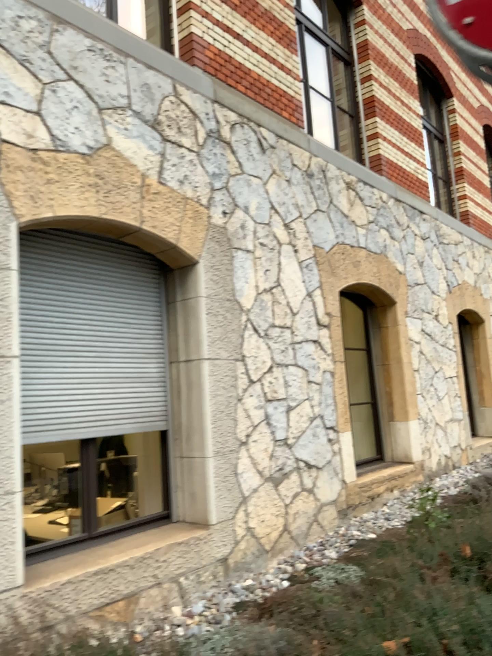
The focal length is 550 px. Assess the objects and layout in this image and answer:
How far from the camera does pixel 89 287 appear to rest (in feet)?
11.8

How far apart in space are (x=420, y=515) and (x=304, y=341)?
1.69 m

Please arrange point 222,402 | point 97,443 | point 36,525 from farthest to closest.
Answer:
point 222,402, point 97,443, point 36,525

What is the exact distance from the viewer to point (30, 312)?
3.14 m

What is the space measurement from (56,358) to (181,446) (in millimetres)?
1121

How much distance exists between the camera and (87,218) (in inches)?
127

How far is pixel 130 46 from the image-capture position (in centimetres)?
363

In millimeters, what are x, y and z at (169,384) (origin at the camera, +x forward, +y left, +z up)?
(3990, 550, -461)

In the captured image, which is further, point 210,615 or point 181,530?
point 181,530

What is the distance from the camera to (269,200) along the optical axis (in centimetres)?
469

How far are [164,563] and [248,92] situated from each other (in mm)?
3747

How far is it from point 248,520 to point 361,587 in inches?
43.5

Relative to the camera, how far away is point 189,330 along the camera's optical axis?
395 cm

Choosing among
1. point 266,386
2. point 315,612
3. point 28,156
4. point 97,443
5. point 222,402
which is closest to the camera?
point 315,612

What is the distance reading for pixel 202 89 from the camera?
417 centimetres

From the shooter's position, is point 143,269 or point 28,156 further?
point 143,269

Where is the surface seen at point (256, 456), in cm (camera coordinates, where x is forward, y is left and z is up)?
(408, -8, -100)

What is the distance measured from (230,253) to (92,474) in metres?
1.87

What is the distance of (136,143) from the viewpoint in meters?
3.59

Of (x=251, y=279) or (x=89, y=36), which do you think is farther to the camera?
(x=251, y=279)

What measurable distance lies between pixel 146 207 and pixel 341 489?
9.95 ft

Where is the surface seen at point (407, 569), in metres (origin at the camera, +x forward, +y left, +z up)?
(2.97, -0.88, -1.34)

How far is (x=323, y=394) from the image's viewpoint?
488 centimetres
